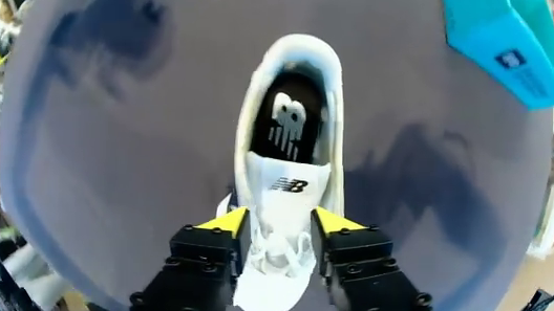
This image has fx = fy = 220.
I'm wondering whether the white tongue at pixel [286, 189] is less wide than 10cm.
Yes.
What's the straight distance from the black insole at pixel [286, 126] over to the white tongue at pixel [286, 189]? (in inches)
2.9in.
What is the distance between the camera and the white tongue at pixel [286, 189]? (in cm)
13.5cm.
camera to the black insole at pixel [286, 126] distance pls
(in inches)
7.8in.
